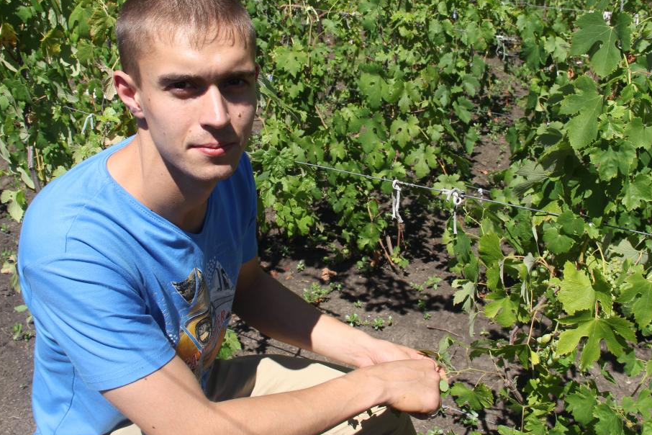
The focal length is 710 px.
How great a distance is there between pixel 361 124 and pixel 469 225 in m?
0.87

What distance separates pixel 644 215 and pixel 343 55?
234 centimetres

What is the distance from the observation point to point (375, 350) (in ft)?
6.38

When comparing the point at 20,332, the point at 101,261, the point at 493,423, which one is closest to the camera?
the point at 101,261

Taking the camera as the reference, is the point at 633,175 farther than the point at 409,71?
No

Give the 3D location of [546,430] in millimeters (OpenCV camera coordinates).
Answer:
(624, 602, 2004)

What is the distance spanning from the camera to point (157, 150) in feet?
5.00

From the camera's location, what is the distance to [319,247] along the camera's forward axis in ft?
14.6

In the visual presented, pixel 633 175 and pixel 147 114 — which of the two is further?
pixel 633 175

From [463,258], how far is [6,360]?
2087 mm

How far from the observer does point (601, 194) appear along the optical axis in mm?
1928

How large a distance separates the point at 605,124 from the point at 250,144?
3.67 metres

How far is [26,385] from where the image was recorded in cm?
308

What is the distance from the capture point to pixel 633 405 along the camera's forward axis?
1.83 metres

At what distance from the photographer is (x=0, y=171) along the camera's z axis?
3423 millimetres

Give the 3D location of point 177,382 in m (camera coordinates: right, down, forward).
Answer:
(-0.30, 0.33, 1.45)

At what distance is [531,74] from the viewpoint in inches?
264

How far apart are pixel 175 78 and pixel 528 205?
157 cm

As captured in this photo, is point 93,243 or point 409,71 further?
point 409,71

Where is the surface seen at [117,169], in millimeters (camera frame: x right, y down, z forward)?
(-469, -108, 1620)

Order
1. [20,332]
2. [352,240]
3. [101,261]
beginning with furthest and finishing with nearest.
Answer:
[352,240] > [20,332] > [101,261]

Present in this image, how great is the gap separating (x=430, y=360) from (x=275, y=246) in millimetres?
2660

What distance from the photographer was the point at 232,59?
57.0 inches
